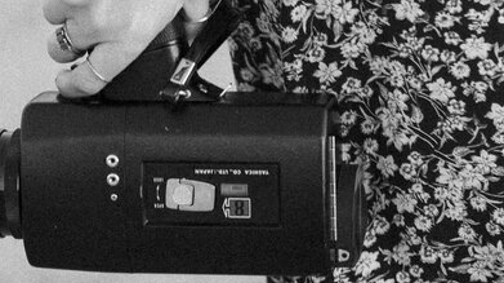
The estimated depth of the camera handle from the camera is 1.172 metres.
The spot at (170, 13) has a depth from the camera of 1.148 metres.
The spot at (121, 1) is at a depth of 1.136 metres.
The picture puts the spot at (250, 199) at a depth of 1.160 metres.
The segment joining the spot at (121, 1) and the camera handle at (177, 60) has a length of 0.052 metres.
